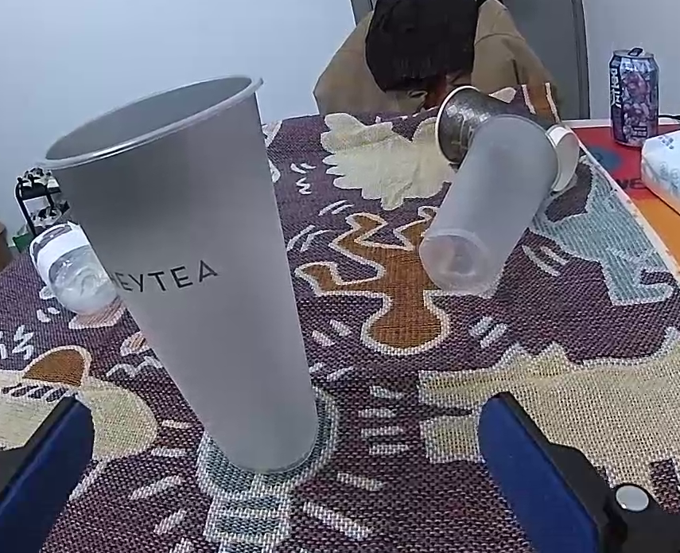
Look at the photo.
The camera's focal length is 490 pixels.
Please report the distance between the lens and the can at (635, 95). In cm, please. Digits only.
47.0

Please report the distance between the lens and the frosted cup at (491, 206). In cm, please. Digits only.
33.8

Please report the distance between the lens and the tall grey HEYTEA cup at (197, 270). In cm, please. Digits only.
16.1

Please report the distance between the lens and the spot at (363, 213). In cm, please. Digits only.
47.5

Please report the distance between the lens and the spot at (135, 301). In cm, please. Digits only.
17.1

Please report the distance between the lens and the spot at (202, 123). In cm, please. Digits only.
13.6

